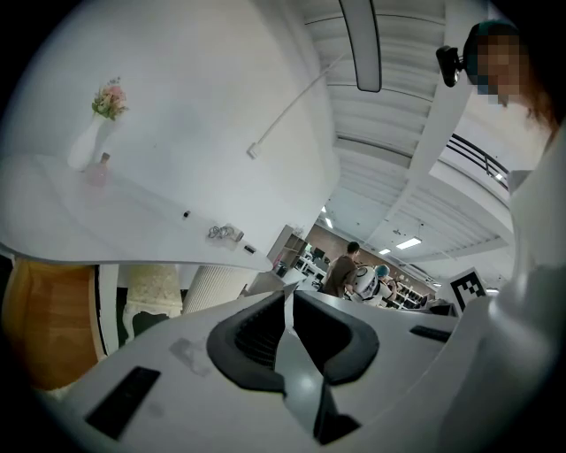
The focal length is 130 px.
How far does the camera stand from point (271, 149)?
3.308ft

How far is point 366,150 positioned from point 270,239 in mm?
1748

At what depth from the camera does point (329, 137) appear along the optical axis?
1594 mm

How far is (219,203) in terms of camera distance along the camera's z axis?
0.883 meters

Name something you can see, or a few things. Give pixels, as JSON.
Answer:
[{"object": "drawer", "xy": [49, 319]}]

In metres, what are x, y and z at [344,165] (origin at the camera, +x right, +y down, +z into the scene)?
(1.104, -1.144, 2.256)

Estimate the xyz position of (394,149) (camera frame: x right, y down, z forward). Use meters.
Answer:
(1.420, -0.991, 1.309)

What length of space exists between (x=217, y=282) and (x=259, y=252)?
329mm

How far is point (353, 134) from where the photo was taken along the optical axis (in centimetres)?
152.0

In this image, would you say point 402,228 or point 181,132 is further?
point 402,228

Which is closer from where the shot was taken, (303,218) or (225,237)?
(225,237)

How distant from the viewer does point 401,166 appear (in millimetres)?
1271

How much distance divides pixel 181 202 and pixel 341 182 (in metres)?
2.996

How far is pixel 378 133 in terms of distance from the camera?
1257mm

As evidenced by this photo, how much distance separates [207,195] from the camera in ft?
2.578

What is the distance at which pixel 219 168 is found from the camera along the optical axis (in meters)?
0.768

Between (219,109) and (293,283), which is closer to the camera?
(219,109)

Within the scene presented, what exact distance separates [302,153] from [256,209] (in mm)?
770
